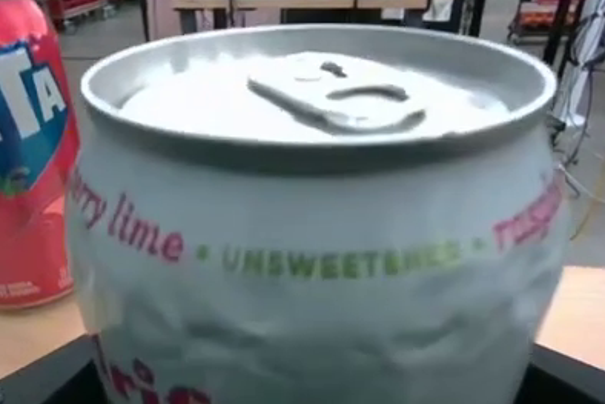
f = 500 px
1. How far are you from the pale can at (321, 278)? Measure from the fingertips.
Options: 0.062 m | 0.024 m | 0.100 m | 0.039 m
0.062 m
